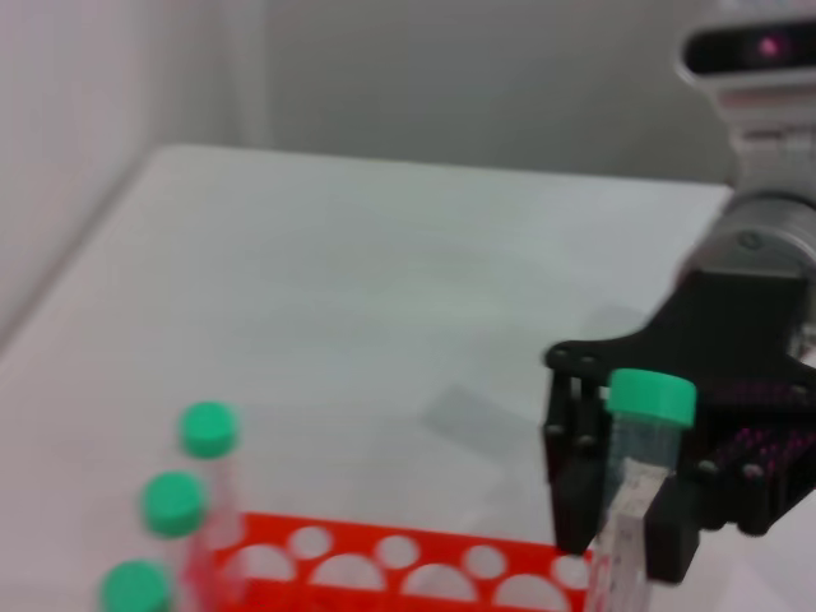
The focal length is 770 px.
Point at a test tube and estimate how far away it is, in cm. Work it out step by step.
Position in the image: (137, 585)
Edge pixels: (101, 585), (168, 585)
Size in the image = 168 - 101 = 67 px
Physical size: about 2.0 cm
Depth = focal length * physical size / size in the image = 770 * 2.0 / 67 = 23.0 cm
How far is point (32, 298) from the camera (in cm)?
57.6
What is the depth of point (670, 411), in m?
0.228
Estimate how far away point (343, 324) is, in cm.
54.1
